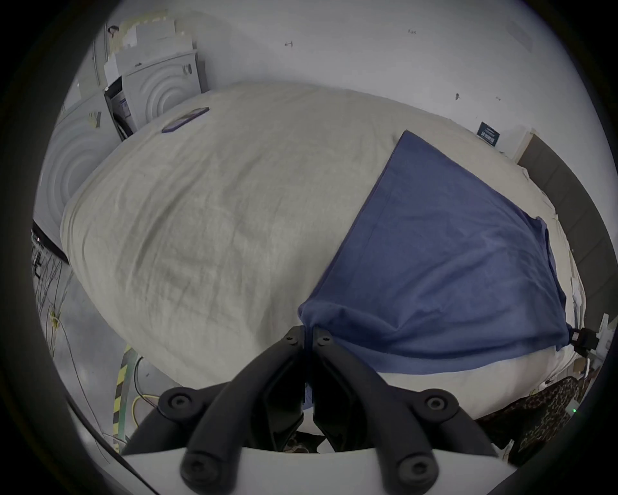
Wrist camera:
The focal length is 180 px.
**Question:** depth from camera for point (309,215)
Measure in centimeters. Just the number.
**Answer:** 19.3

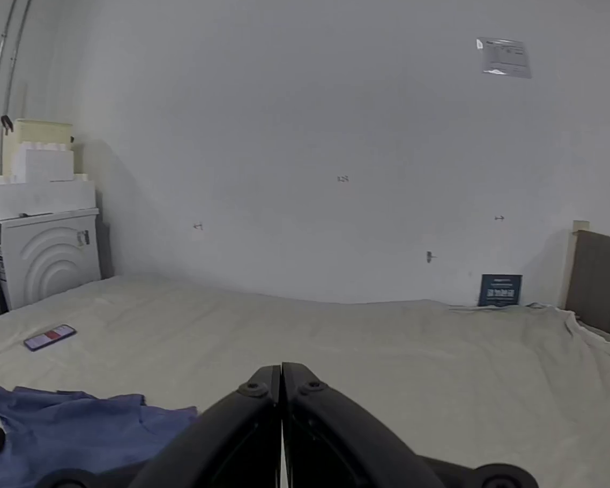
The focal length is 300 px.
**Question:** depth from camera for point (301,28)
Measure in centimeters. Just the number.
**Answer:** 106.2

